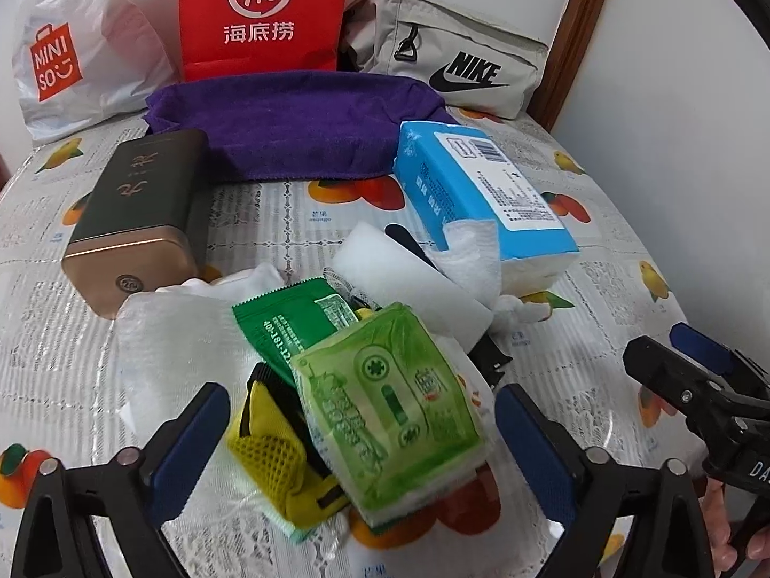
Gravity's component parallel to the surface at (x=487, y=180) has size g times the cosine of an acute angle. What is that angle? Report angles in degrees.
88
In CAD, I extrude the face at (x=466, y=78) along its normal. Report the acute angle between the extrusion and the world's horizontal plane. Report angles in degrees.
7
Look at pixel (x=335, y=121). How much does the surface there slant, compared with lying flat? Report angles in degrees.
3
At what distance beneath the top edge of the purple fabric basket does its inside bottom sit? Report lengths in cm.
3
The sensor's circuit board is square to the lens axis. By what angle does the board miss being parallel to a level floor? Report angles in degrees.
39
